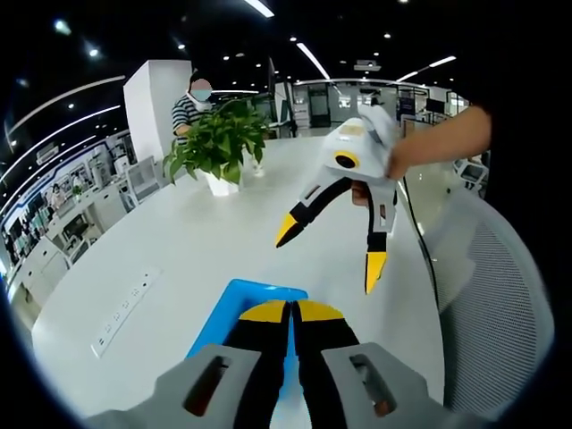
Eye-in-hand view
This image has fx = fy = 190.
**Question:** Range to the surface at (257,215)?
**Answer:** 0.531 m

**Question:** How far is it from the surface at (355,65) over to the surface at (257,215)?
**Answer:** 5.918 m

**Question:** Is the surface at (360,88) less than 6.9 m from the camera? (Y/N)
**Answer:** Y

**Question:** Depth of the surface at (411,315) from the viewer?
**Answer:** 0.215 m

